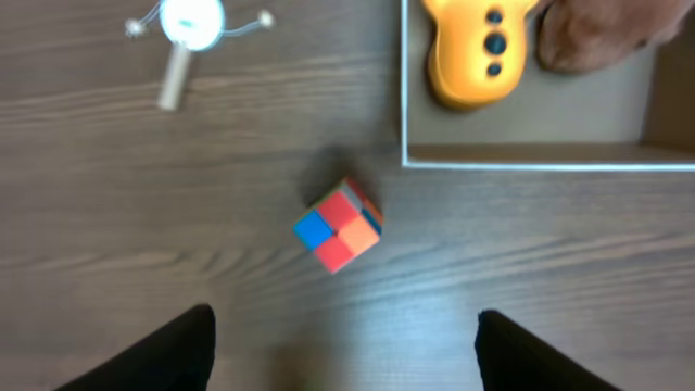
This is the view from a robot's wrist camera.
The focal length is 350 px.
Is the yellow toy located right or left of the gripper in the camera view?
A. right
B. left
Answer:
A. right
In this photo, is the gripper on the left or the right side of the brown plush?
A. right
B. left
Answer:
B. left
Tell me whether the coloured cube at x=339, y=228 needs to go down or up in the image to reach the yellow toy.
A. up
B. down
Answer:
A. up
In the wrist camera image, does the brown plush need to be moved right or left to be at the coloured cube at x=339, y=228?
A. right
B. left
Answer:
B. left
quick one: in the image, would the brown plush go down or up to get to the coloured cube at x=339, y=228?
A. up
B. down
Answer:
B. down
